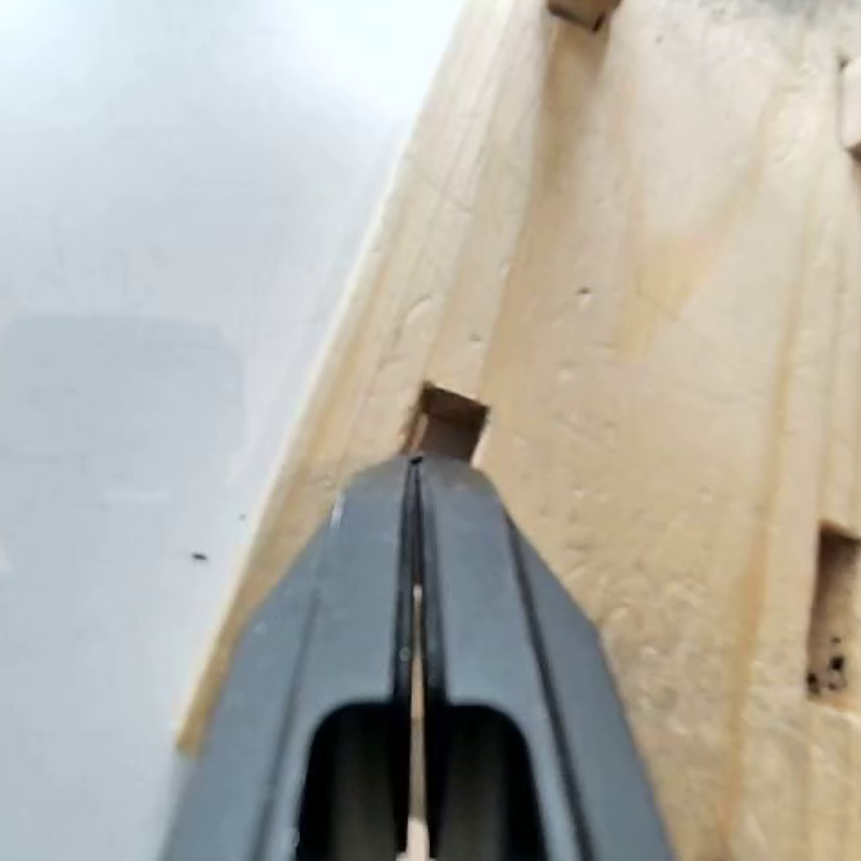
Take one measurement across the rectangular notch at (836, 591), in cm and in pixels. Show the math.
True size ≈ 3.5 cm
Edge pixels: (826, 703), (843, 529)
Size in the image = sqrt((843 - 826)^2 + (703 - 529)^2) = 175 px
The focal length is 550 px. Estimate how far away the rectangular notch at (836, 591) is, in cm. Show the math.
Distance = focal length * true size / size in the image = 550 * 3.5 / 175 = 11.0 cm
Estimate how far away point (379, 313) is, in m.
0.10
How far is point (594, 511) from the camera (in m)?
0.10
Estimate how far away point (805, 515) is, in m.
0.11
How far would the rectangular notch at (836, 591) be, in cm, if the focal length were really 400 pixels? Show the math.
Distance = focal length * true size / size in the image = 400 * 3.5 / 175 = 8.0 cm
